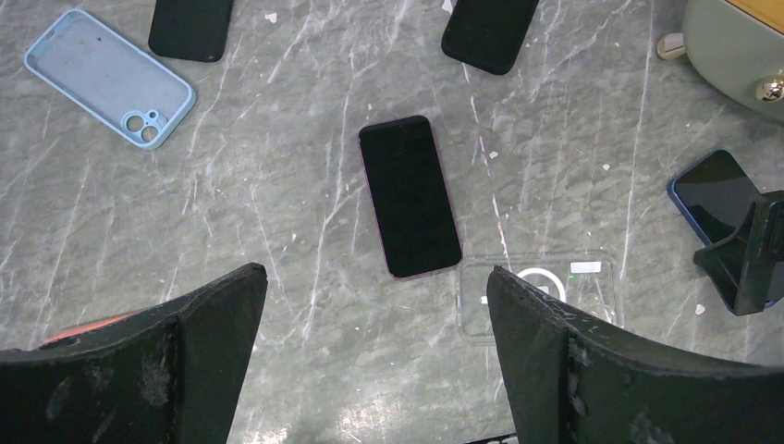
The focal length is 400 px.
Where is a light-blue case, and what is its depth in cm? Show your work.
Location: (85, 60)
Edges: (45, 31), (177, 125)
Size in the image = √((177 - 45)² + (125 - 31)²) = 162 px
True size ≈ 16.2 cm
Depth = focal length · true size / size in the image = 400 · 16.2 / 162 = 40.0 cm
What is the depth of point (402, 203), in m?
0.371
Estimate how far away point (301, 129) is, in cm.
38.5
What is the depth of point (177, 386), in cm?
8.8
